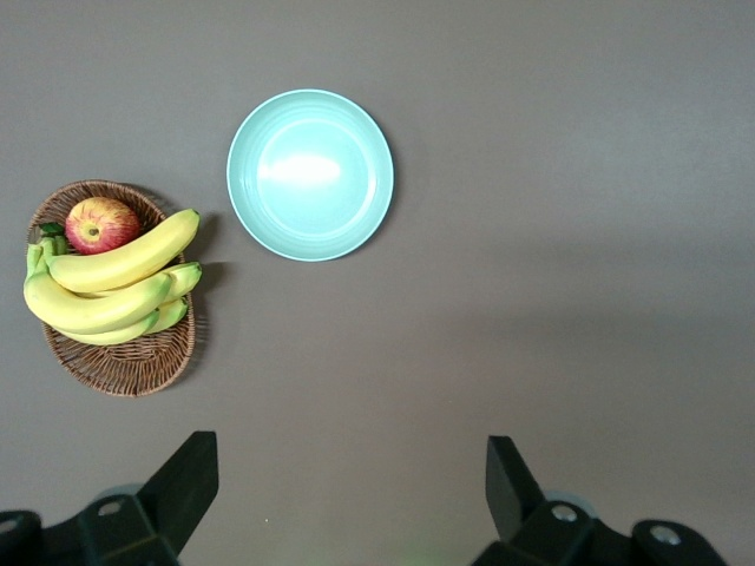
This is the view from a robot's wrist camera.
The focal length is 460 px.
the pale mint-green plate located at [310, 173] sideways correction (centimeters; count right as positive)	-8
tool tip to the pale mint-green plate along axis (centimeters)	41
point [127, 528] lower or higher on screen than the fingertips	lower
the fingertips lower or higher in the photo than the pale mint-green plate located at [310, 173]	lower
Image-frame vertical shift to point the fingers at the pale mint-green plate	up
